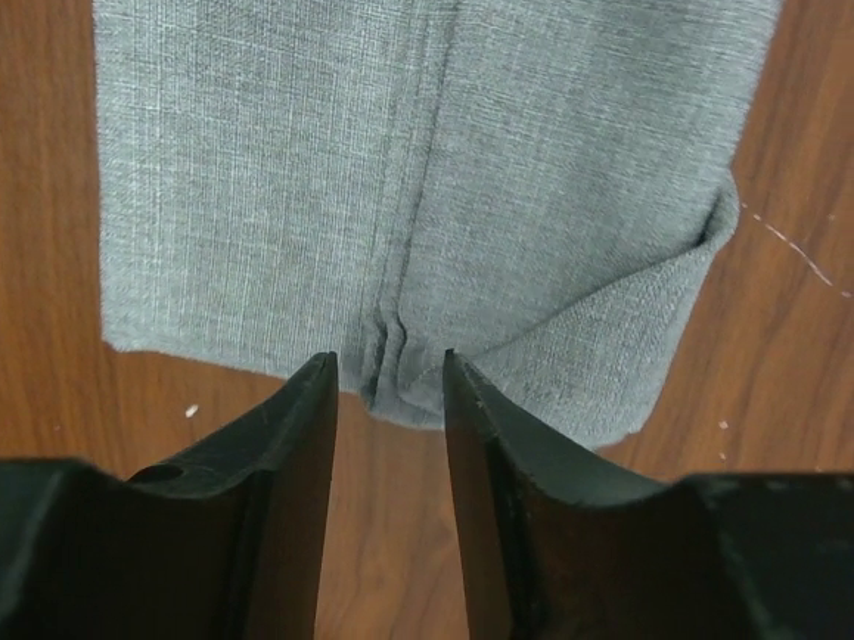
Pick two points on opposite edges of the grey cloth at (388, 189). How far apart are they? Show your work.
True size ≈ 17.1 cm
Edges: (102, 189), (733, 189)
Size in pixels = 733 − 102 = 631 px
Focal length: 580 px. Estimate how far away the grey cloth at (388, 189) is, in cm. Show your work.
Distance from the camera = focal length × true size ÷ size in pixels = 580 × 17.1 ÷ 631 = 15.7 cm
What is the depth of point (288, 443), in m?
0.087
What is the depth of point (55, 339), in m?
0.190
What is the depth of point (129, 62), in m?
0.150
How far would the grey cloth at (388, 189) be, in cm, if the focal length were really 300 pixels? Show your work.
Distance from the camera = focal length × true size ÷ size in pixels = 300 × 17.1 ÷ 631 = 8.1 cm
